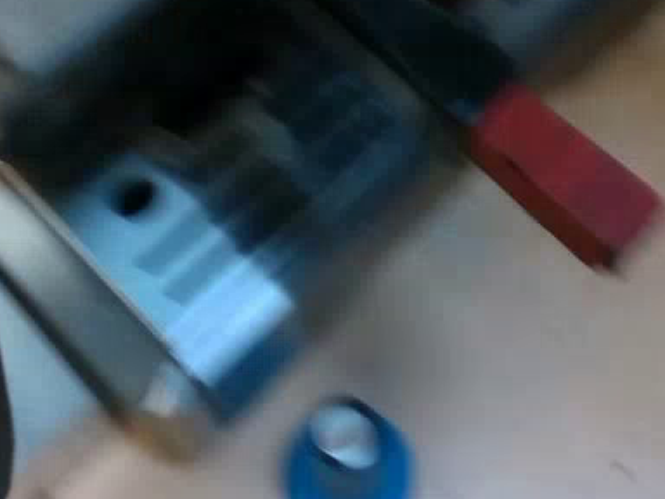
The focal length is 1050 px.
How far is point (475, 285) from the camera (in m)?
0.45
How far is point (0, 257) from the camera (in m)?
0.40
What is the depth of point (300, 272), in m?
0.40
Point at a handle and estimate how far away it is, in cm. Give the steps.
Pixel: (558, 175)
Edge pixels: (484, 113), (637, 241)
Apparent size = √((637 − 484)² + (241 − 113)²) = 199 px
Real size ≈ 4.8 cm
Depth = focal length × real size / apparent size = 1050 × 4.8 / 199 = 25.3 cm
